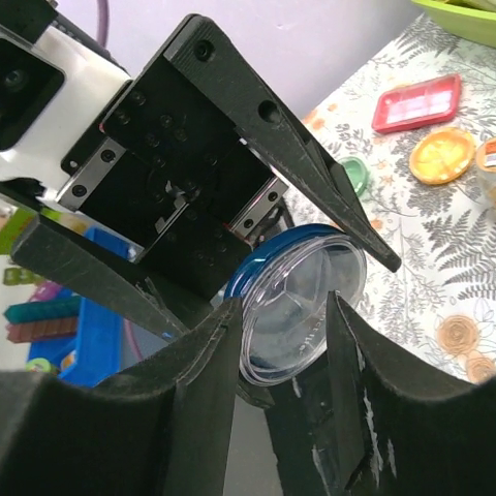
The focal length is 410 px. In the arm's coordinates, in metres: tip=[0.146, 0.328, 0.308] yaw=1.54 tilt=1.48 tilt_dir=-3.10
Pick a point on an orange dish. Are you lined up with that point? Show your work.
Orange dish: pixel (440, 157)
Going straight down, the gripper lands at: (494, 425)
Gap right in the picture ≈ 0.020 m (as if seen from straight overhead; perspective puts the point's pixel left of the landing spot)
Gap up in the picture ≈ 0.291 m
Picture right, in the arm's axes = (cos(yaw), sin(yaw)) = (cos(1.54), sin(1.54)) = (0.031, 1.000)
Picture up, in the arm's axes = (-sin(yaw), cos(yaw)) = (-1.000, 0.031)
Move = gap right × picture right + gap up × picture up = 0.020 × (0.031, 1.000) + 0.291 × (-1.000, 0.031) = (-0.290, 0.029) m
Target = tip + move = (0.146, 0.328) + (-0.290, 0.029) = (-0.144, 0.357) m
Length of the move = √((-0.290)² + 0.029²) = 0.291 m
Lined up (within 0.02 m)? 0.291 ≥ 0.02, so no
